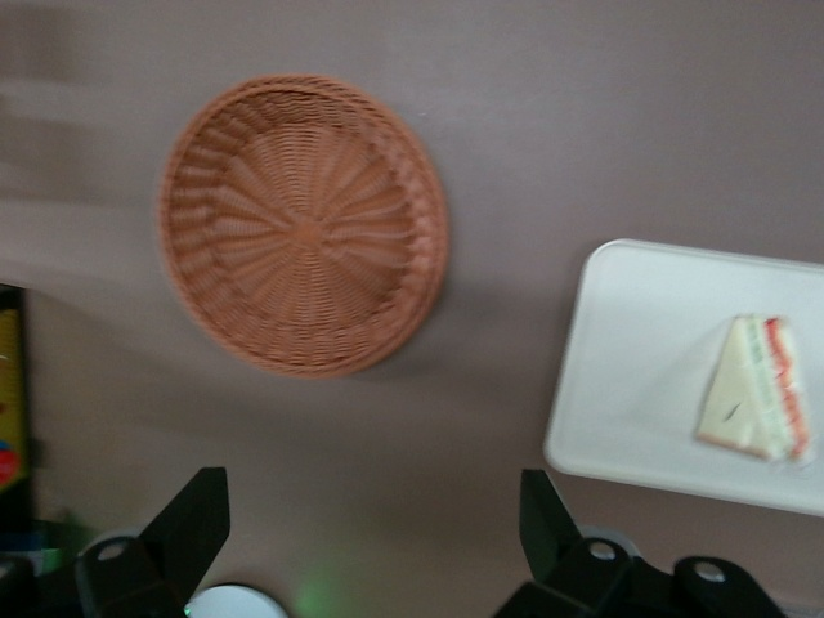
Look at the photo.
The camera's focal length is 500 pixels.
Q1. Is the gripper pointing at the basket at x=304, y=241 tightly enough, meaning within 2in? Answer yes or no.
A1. No.

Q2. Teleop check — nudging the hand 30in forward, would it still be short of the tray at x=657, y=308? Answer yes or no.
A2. No.

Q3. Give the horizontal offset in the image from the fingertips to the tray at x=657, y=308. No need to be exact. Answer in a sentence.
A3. Centering the tool tip on the tray at x=657, y=308 calls for a sideways translation of 10in to the right.

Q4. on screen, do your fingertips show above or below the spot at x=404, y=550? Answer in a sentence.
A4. In the image, the fingertips are above the spot at x=404, y=550.

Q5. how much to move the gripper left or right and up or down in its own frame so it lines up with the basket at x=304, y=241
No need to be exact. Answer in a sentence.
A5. In gripper coordinates, pointing the fingers straight at the basket at x=304, y=241 calls for a shift of 4in to the left and 3in up.

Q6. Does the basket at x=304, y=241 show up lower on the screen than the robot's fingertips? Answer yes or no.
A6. No.

